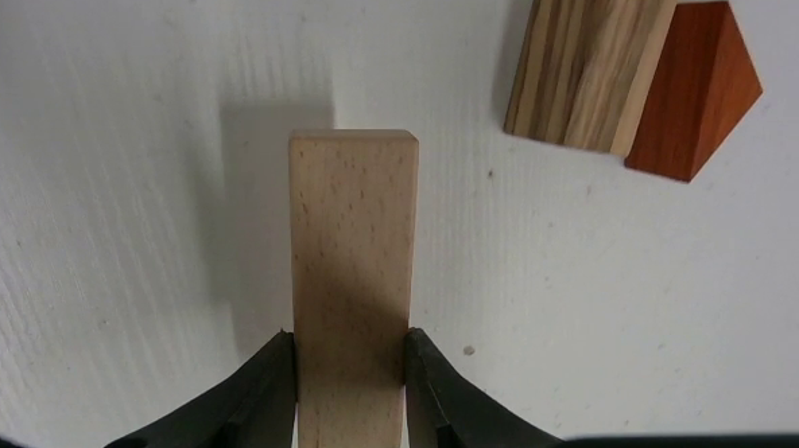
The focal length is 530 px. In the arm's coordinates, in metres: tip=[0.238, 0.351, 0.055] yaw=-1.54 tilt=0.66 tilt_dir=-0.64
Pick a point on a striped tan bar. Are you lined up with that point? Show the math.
Striped tan bar: at (593, 42)
Spot straight below the gripper: (351, 342)
Error right in the image ~ 0.074 m
Error up in the image ~ 0.078 m
Image right, in the arm's axes = (cos(yaw), sin(yaw)) = (cos(-1.54), sin(-1.54)) = (0.031, -1.000)
Image up, in the arm's axes = (-sin(yaw), cos(yaw)) = (1.000, 0.031)
Move = error right * image right + error up * image up = 0.074 * (0.031, -1.000) + 0.078 * (1.000, 0.031) = (0.080, -0.072) m
Target = tip + move = (0.238, 0.351) + (0.080, -0.072) = (0.318, 0.279) m
Length of the move = sqrt(0.080**2 + (-0.072)**2) = 0.108 m
Lined up (within 0.02 m)? 0.108 >= 0.02, so no
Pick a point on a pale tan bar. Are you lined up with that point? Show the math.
Pale tan bar: at (352, 272)
Spot straight below the gripper: (351, 342)
Error right in the image ~ -0.004 m
Error up in the image ~ 0.026 m
Image right, in the arm's axes = (cos(yaw), sin(yaw)) = (cos(-1.54), sin(-1.54)) = (0.031, -1.000)
Image up, in the arm's axes = (-sin(yaw), cos(yaw)) = (1.000, 0.031)
Move = error right * image right + error up * image up = -0.004 * (0.031, -1.000) + 0.026 * (1.000, 0.031) = (0.026, 0.005) m
Target = tip + move = (0.238, 0.351) + (0.026, 0.005) = (0.264, 0.356) m
Length of the move = sqrt(0.026**2 + 0.005**2) = 0.026 m
Lined up (within 0.02 m)? 0.026 >= 0.02, so no
